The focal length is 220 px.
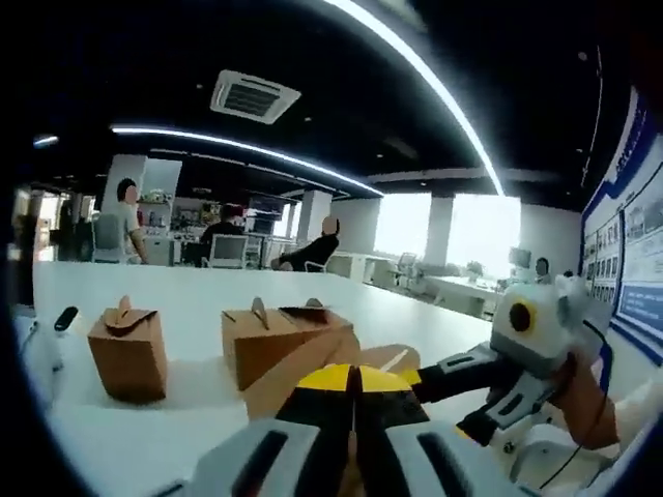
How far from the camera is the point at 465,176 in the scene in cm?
348.4

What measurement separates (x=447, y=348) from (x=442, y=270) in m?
4.246

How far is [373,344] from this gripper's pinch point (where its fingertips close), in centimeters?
36.3

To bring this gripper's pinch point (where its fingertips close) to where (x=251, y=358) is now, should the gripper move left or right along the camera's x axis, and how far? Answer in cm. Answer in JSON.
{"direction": "left", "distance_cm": 11.8}

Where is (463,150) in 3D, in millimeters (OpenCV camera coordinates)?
(1879, -1860, 2821)

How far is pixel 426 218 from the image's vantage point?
475.2cm

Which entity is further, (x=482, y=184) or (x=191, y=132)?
(x=482, y=184)

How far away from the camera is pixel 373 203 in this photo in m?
5.587

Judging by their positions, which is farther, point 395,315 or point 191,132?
point 191,132

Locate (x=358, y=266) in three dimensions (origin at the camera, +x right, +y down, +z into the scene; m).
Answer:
(0.239, 0.019, 4.456)

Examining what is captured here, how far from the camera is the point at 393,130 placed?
2712 mm

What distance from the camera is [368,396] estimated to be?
7.4 cm

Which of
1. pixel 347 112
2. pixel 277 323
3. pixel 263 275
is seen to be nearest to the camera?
pixel 277 323

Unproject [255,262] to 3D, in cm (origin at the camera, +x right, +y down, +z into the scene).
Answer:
(-165.5, -5.9, 371.1)

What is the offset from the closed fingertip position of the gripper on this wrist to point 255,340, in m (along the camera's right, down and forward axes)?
(-0.110, 0.040, 0.116)

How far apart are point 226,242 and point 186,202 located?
12.298ft

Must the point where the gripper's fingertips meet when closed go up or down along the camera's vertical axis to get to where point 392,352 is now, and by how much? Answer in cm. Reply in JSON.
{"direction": "down", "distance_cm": 4.9}

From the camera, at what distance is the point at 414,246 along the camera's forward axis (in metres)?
4.913

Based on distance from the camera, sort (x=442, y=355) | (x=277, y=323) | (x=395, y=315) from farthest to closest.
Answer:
(x=395, y=315), (x=442, y=355), (x=277, y=323)

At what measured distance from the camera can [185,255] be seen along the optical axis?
9.494 feet

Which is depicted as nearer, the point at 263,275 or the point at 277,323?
the point at 277,323

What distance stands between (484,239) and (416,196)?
192.5cm

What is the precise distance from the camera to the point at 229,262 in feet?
7.592

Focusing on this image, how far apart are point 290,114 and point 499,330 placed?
324.2 cm

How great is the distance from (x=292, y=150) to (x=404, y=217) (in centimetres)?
302.3

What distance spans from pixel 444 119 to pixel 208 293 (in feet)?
9.938

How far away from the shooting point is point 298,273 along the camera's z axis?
47.62 inches
